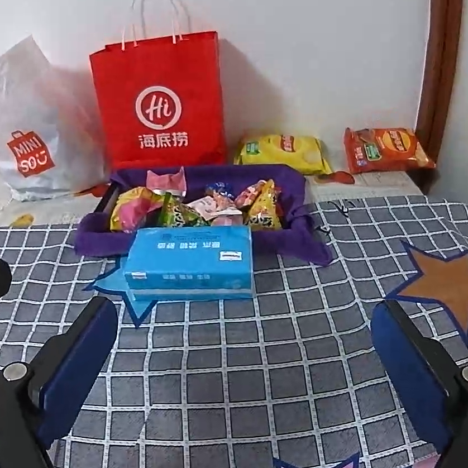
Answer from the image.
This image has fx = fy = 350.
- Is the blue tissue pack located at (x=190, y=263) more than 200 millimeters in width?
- No.
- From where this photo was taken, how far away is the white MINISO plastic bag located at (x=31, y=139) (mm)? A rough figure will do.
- 555 millimeters.
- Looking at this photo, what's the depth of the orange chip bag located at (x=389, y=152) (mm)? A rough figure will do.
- 676 millimeters.
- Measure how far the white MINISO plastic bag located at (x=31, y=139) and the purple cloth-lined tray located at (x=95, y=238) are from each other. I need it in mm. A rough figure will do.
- 266 millimeters.
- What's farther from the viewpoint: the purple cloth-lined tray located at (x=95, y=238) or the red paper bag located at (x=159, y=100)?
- The red paper bag.
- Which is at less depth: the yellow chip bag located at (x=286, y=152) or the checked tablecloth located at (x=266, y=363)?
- The checked tablecloth.
